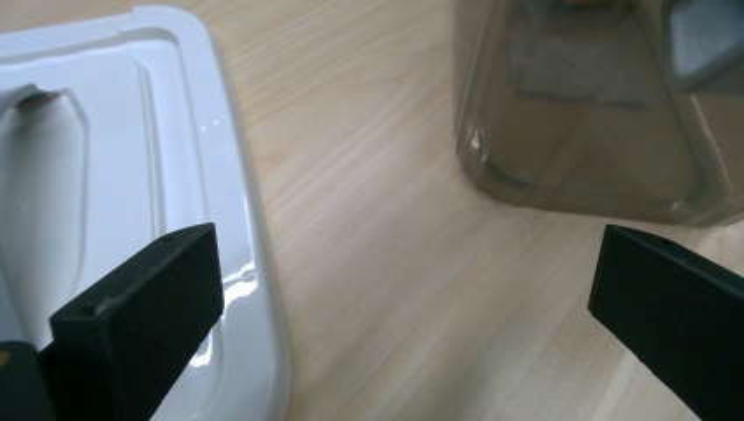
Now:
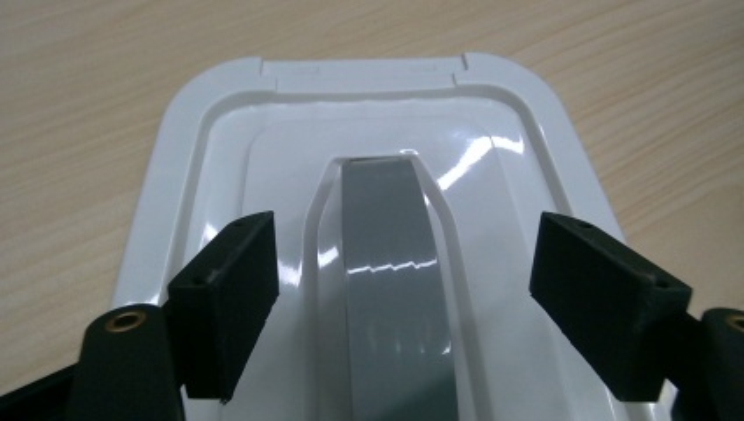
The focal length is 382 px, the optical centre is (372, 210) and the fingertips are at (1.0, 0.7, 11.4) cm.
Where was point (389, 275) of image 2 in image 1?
out of view
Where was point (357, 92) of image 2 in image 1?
[27, 51]
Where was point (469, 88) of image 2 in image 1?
[132, 33]
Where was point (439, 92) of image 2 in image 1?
[108, 40]
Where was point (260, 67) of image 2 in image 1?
out of view
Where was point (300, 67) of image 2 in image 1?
out of view
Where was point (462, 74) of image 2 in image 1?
[126, 23]
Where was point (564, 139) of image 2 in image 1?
[205, 65]
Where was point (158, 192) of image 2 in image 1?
out of view
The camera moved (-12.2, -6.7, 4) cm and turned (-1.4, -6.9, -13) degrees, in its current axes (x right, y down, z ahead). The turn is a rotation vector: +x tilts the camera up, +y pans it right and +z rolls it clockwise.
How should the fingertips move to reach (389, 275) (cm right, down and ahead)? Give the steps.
In image 1: out of view, so can't triangulate
Estimated depth: about 10.2 cm
Right of the camera = (x - centre x) * depth / focal length = (389 - 372) * 10.2 / 382 = 0.5 cm
Down from the camera = (y - centre y) * depth / focal length = (275 - 210) * 10.2 / 382 = 1.7 cm
Offset = (right, down, depth) - fingertips = (0.5, 1.7, 10.2) - (1.0, 0.7, 11.4) = (-0.5, 1.0, -1.2) cm
Between the fingers? yes
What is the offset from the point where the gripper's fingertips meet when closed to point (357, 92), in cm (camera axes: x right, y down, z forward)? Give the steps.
In image 1: (27, 51)
Lens distortion: small
With the camera's turn undone = (27, 51) rotated by (1.4, 6.9, 13) degrees = (139, -9)
Parallax in x = 139 - 357 = -218 px
Pixels from centre = 139 - 372 = -233 px
Depth = (focal length * move right - pixels from centre * move ahead) / parallax = (382 * (-12.2) - (-233) * 4) / (-218) = (-4660.4 - (-932)) / (-218) = -3728.4 / (-218) = 17.1 cm
Right of the camera = (x - centre x) * depth / focal length = (357 - 372) * 17.1 / 382 = -0.7 cm
Down from the camera = (y - centre y) * depth / focal length = (92 - 210) * 17.1 / 382 = -5.3 cm
Offset = (right, down, depth) - fingertips = (-0.7, -5.3, 17.1) - (1.0, 0.7, 11.4) = (-1.7, -6.0, 5.7) cm
Between the fingers? no
